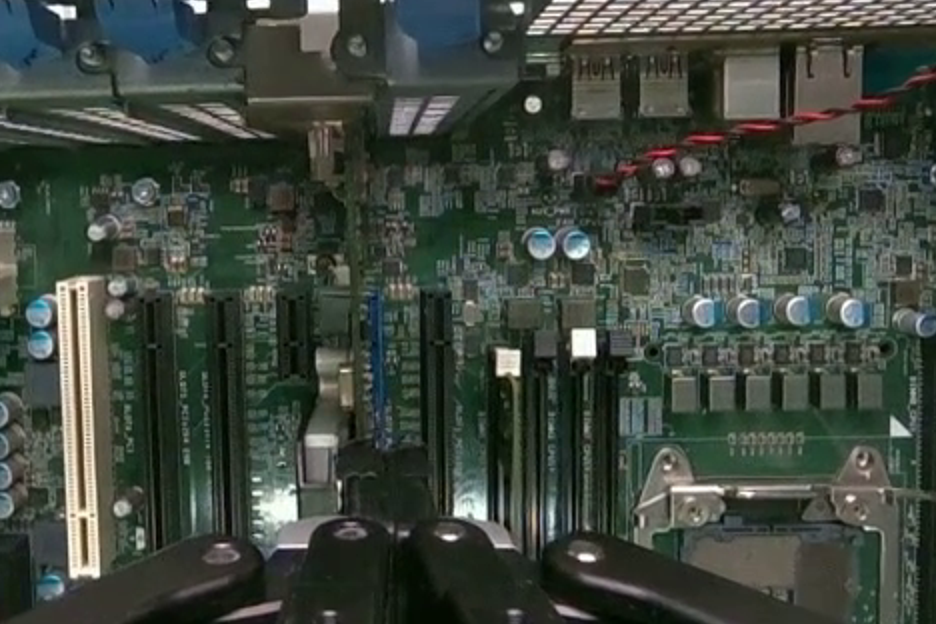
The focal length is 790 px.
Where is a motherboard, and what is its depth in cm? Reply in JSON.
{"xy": [665, 355], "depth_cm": 22.7}
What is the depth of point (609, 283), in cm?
22.7
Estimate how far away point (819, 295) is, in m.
0.224
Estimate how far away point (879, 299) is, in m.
0.224
